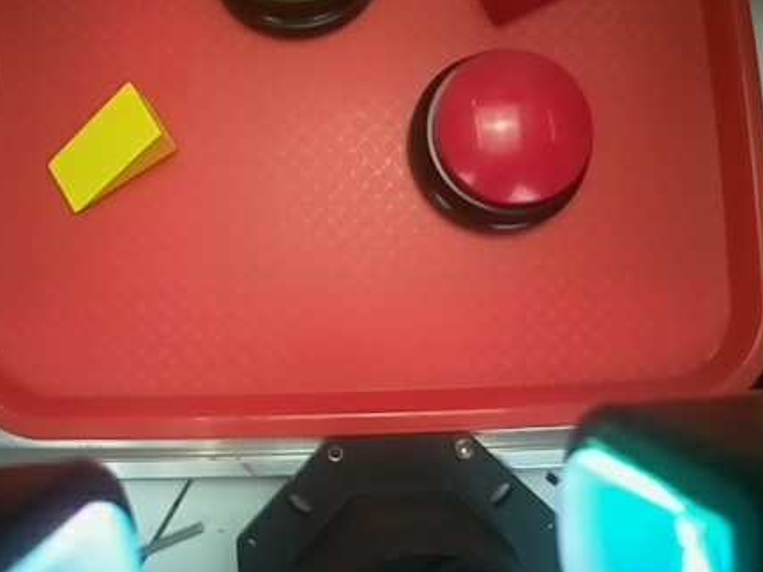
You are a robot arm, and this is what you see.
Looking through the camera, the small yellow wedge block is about 27 centimeters away.
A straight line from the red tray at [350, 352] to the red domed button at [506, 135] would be 12 centimeters long.
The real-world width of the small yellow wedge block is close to 3 centimeters.
